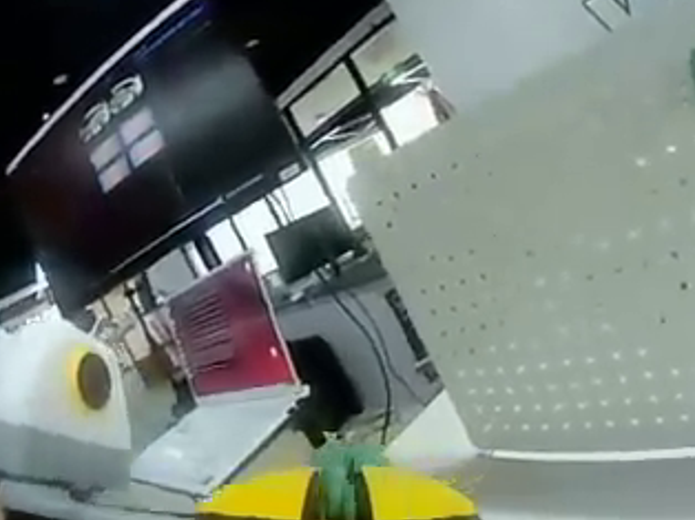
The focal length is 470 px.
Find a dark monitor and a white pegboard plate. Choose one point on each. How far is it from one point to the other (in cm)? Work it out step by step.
Dark monitor: pixel (317, 237), depth ≈ 303.5 cm
White pegboard plate: pixel (642, 275), depth ≈ 30.5 cm
Difference across the image ≈ 33.1 cm
Depth difference = 303.5 − 30.5 = 273.0 cm
Total distance = √(difference across the image² + depth difference²) = √(33.1² + 273.0²) = 275.0 cm
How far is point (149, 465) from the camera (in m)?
0.738
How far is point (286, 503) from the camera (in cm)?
8.6
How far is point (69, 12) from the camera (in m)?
2.097
